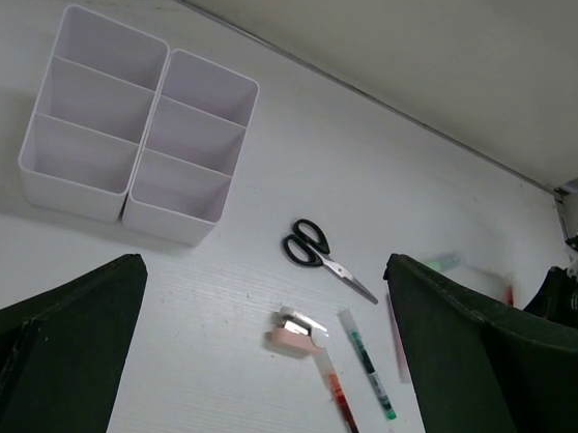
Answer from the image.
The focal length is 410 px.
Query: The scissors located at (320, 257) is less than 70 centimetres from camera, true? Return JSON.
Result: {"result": true}
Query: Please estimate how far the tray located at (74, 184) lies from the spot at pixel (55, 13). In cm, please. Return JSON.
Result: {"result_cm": 29.1}
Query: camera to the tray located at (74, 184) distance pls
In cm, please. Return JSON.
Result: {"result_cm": 36.5}
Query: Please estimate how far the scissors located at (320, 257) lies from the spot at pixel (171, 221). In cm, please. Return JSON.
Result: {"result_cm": 21.0}
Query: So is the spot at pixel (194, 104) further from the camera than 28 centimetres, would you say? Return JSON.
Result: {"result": true}
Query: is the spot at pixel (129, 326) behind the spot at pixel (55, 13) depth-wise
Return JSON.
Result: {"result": false}
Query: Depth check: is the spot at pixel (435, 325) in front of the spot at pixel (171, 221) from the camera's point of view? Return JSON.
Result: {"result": true}
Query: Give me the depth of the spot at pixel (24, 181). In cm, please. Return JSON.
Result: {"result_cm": 36.6}
